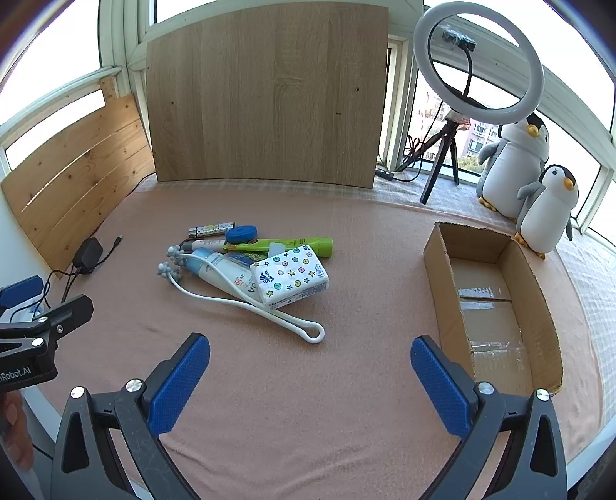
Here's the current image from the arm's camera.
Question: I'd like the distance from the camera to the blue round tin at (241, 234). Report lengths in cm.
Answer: about 33.6 cm

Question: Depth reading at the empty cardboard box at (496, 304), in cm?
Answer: about 27.7 cm

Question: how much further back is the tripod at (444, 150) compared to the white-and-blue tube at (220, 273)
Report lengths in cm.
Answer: about 11.3 cm

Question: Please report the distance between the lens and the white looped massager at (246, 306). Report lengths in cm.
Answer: about 26.5 cm

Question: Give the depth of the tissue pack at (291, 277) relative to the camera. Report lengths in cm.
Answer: about 25.0 cm

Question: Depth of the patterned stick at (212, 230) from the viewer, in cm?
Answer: about 36.6 cm

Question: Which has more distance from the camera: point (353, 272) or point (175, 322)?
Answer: point (353, 272)

